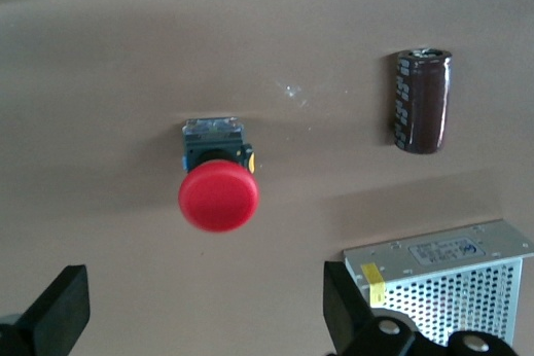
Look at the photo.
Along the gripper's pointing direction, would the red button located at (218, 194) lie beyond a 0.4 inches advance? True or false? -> true
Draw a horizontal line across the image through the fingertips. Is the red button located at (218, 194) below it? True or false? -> false
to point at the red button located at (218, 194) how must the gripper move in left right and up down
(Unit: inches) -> right 0.1 and up 1.0
